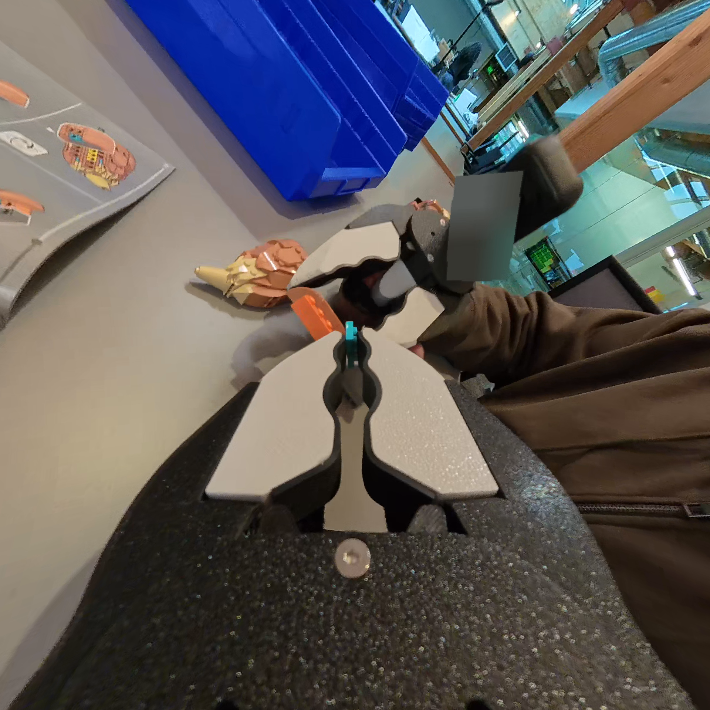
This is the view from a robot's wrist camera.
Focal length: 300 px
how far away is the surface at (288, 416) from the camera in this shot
83 mm, roughly.
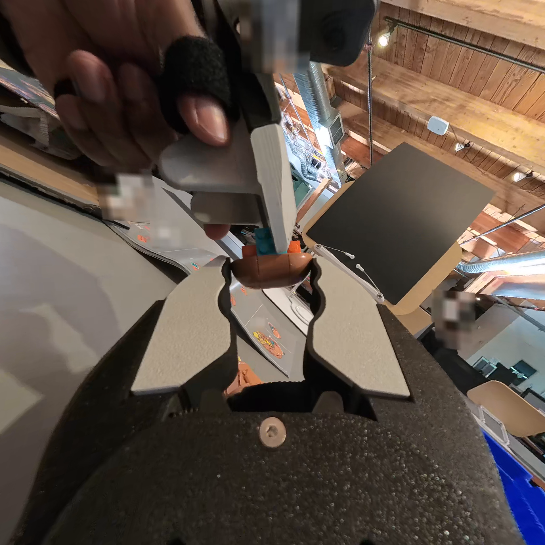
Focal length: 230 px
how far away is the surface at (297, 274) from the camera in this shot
121 mm, roughly.
